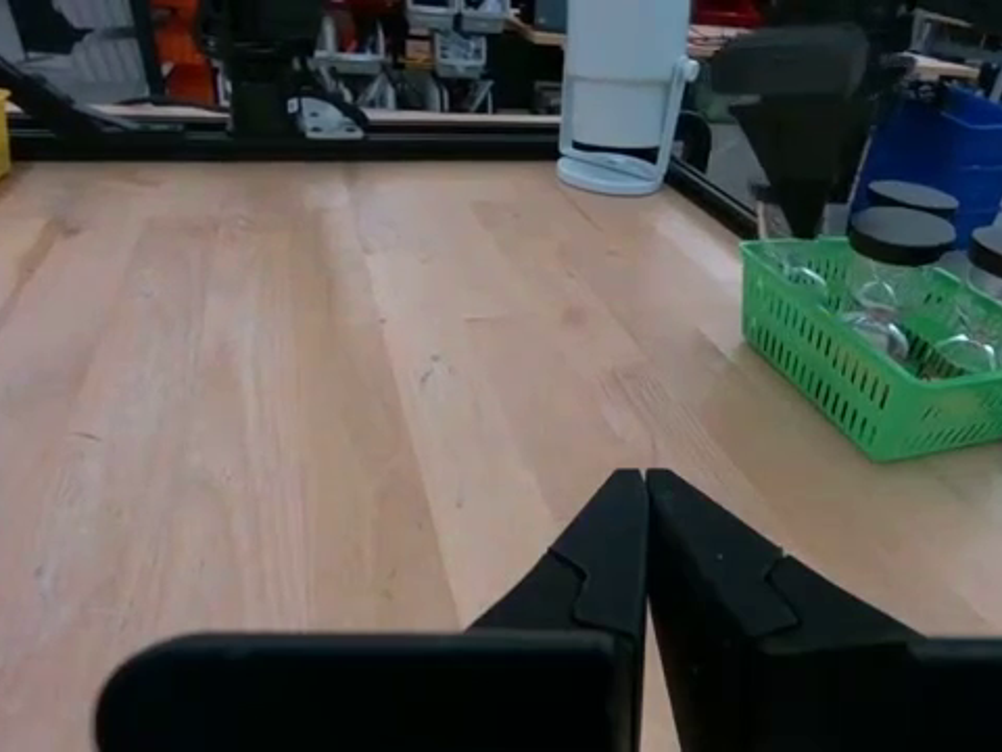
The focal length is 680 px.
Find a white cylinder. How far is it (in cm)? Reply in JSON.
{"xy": [625, 32], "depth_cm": 54.9}
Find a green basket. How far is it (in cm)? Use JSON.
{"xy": [909, 414], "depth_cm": 30.3}
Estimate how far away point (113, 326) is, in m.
0.36
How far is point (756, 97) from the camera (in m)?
0.27
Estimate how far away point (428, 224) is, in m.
0.52
